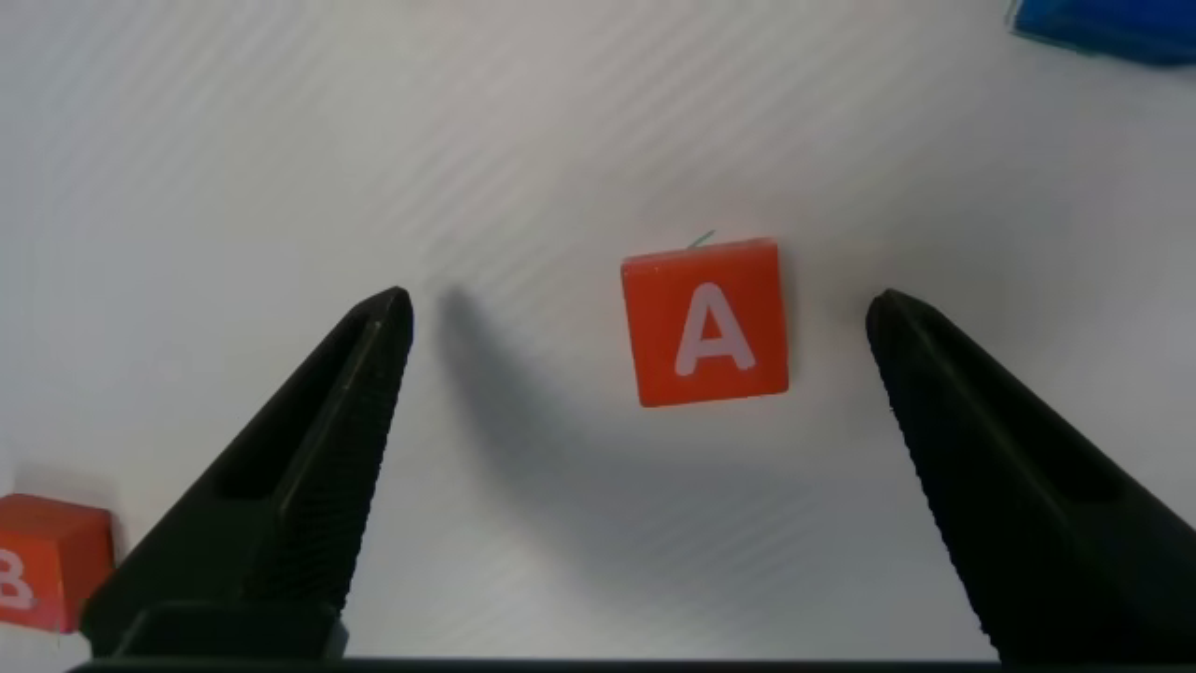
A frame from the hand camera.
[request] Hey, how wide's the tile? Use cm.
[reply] 3.0
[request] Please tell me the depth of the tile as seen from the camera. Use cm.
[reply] 11.7
